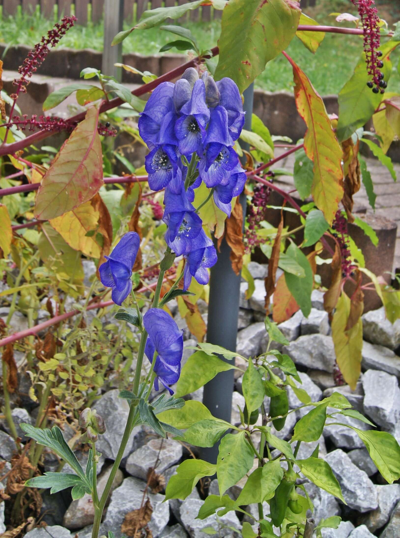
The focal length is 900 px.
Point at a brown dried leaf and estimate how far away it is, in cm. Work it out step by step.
Position in the image: (273, 265)
Opposite edges: (266, 312), (281, 211)
Size in pixels = √((281 − 266)² + (312 − 211)²) = 102 px
Real size ≈ 12.6 cm
Distance = focal length × real size / size in pixels = 900 × 12.6 / 102 = 111.2 cm
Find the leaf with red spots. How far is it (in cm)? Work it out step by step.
Position in the image: (73, 171)
Opposite edges: (48, 219), (98, 109)
Size in pixels = √((98 − 48)² + (219 − 109)²) = 121 px
Real size ≈ 12.7 cm
Distance = focal length × real size / size in pixels = 900 × 12.7 / 121 = 94.5 cm
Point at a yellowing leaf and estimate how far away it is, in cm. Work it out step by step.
Position in the image: (319, 146)
Opposite edges: (291, 60), (332, 221)
Size in pixels = √((332 − 291)² + (221 − 60)²) = 166 px
Real size ≈ 18.5 cm
Distance = focal length × real size / size in pixels = 900 × 18.5 / 166 = 100.3 cm
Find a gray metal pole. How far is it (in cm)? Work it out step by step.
Position in the image: (225, 315)
Opposite edges: (212, 460), (252, 84)
Size in pixels = √((252 − 212)² + (460 − 84)²) = 378 px
Real size ≈ 48.1 cm
Distance = focal length × real size / size in pixels = 900 × 48.1 / 378 = 114.5 cm
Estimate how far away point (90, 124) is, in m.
0.97
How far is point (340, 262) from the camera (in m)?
1.16
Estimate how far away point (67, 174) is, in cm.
95.0
